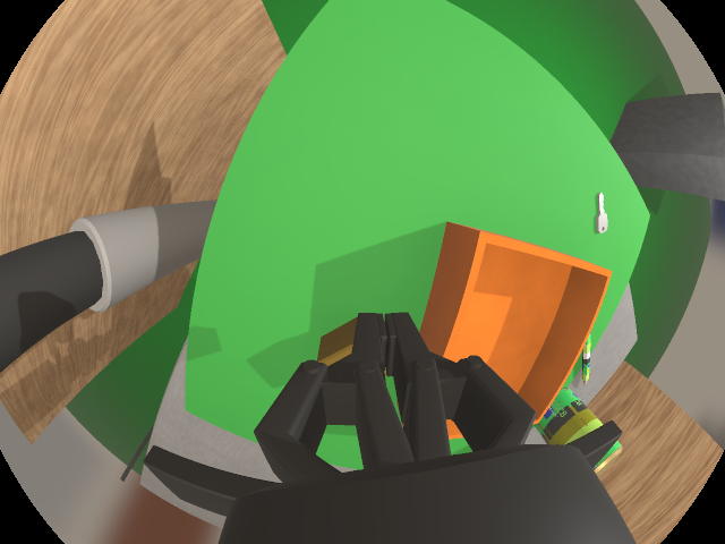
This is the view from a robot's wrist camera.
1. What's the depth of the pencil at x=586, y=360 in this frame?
Roughly 20 cm.
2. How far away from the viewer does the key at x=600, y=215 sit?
Roughly 16 cm.
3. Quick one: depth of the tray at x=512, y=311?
Roughly 18 cm.
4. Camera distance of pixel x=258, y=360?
Roughly 18 cm.
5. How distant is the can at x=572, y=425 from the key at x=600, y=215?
Roughly 22 cm.
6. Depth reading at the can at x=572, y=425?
Roughly 17 cm.
